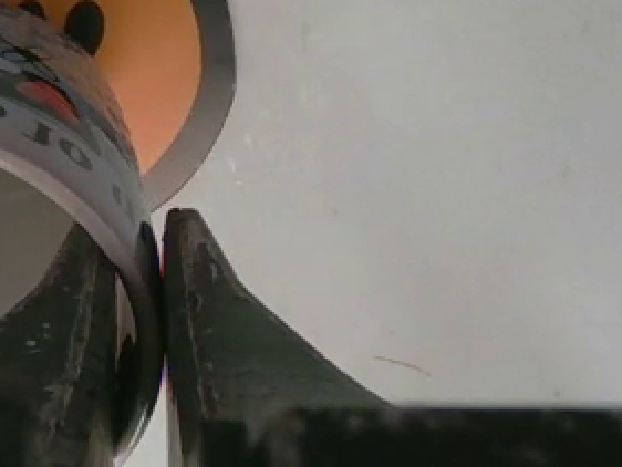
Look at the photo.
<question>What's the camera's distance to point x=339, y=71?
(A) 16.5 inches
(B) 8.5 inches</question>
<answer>B</answer>
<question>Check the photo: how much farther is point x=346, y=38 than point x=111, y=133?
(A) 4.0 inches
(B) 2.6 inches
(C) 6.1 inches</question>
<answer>B</answer>
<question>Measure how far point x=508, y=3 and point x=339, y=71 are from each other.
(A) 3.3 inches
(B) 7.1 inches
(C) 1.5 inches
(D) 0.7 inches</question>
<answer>C</answer>
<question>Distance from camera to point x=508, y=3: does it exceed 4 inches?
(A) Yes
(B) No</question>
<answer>A</answer>
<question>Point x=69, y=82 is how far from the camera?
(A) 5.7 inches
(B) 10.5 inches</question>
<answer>A</answer>
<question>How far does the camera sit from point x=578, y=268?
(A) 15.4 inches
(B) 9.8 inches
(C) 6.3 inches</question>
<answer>B</answer>
